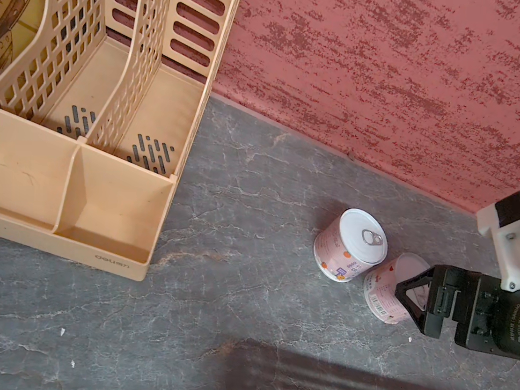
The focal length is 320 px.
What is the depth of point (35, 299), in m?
0.289
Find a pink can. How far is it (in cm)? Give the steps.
Position in the image: (350, 245)
Edge pixels: (320, 268), (379, 224)
Size in pixels = √((379 − 320)² + (268 − 224)²) = 74 px
Real size ≈ 9.7 cm
Depth = focal length × real size / size in pixels = 320 × 9.7 / 74 = 41.9 cm
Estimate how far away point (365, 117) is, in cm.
53.8
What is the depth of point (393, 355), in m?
0.423
